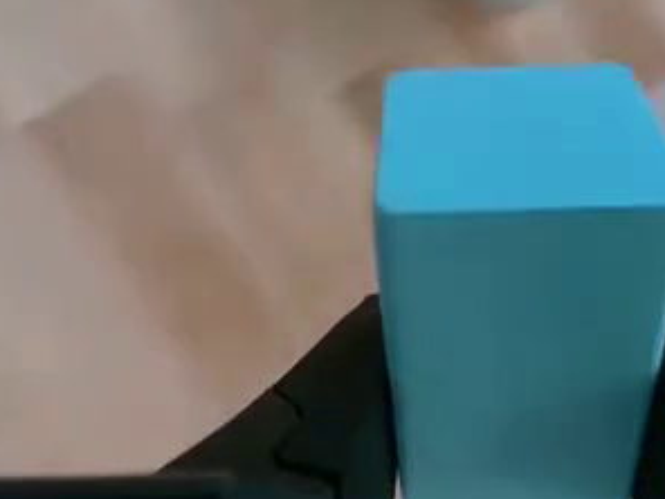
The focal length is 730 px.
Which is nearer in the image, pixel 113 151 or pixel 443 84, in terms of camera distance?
pixel 443 84

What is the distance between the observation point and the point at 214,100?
25.0 cm

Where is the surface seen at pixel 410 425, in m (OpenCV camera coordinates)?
(0.009, 0.020, 0.086)

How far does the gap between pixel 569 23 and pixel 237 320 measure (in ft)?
0.524

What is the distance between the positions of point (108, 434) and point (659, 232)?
0.224m

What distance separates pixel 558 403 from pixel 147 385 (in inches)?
7.70

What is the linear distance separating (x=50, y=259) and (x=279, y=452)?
0.205 m

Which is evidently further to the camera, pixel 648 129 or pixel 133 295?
pixel 133 295

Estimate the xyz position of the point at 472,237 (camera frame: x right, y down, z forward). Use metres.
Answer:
(0.014, -0.001, 0.069)

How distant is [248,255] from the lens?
254 mm

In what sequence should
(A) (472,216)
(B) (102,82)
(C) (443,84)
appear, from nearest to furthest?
(A) (472,216) < (C) (443,84) < (B) (102,82)

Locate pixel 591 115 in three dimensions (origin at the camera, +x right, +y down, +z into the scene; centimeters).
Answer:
(3.0, -1.5, 7.9)

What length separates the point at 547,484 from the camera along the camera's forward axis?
0.090m

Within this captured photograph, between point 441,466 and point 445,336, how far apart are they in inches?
0.85

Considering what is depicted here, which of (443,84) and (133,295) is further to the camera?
(133,295)

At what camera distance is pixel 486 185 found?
0.231 ft

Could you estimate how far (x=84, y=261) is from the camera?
25.1 centimetres

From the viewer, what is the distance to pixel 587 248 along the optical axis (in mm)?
68

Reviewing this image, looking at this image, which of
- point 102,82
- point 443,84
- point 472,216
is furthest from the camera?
point 102,82

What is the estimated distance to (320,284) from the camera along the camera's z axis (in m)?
0.256

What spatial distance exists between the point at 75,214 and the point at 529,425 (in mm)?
199

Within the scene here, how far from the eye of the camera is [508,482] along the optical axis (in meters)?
0.090

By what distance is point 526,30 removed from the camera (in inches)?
10.01
